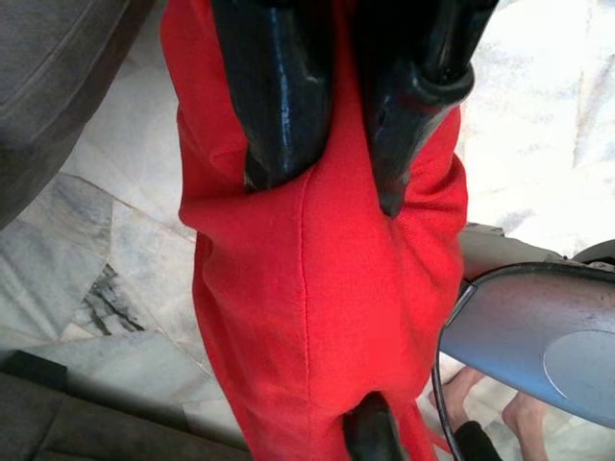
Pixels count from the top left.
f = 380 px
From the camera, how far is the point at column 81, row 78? It's about 13.5 in away.
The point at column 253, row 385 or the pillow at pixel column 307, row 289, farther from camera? The point at column 253, row 385 is the more distant one.
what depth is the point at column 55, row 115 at Around 13.7 in.
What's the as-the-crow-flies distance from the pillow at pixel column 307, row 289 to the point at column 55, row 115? Approximately 15.1 in.
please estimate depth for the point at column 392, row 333 The point at column 392, row 333 sits about 3.3 in away.
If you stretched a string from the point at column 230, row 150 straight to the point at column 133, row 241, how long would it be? Roughly 32.6 in.
